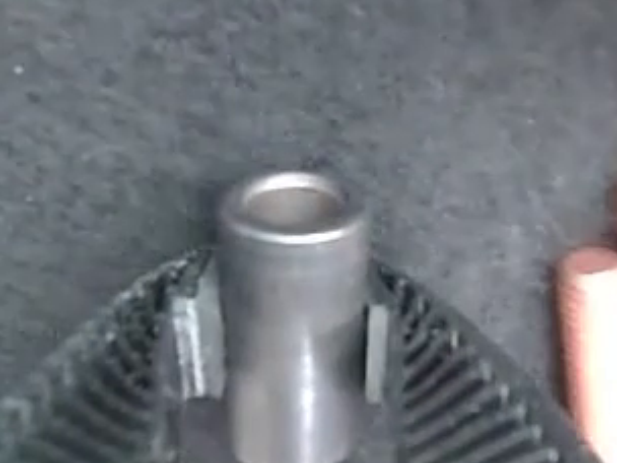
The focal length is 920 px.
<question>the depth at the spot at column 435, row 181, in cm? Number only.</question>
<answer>12</answer>
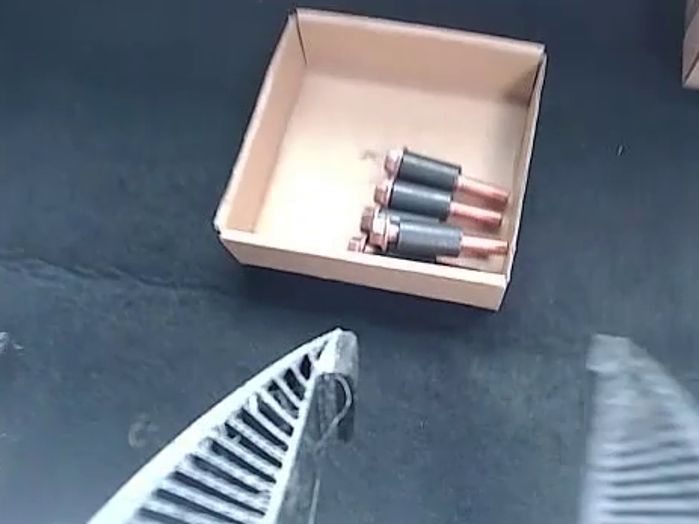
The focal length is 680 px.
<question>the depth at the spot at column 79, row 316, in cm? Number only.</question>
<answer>38</answer>
